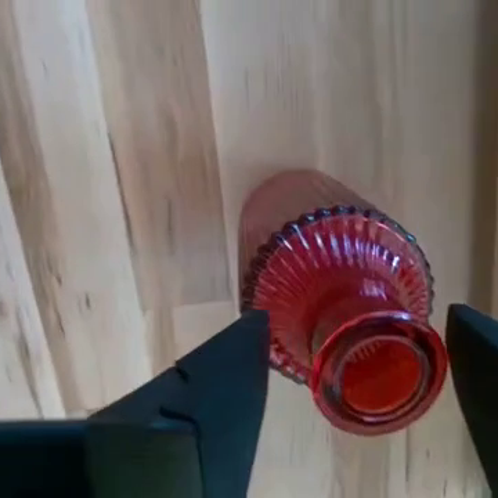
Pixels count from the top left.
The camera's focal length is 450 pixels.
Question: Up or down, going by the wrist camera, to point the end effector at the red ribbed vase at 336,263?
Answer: up

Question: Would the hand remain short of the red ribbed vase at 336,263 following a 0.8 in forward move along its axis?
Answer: no

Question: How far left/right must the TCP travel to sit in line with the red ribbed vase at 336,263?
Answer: 0.2 in to the left

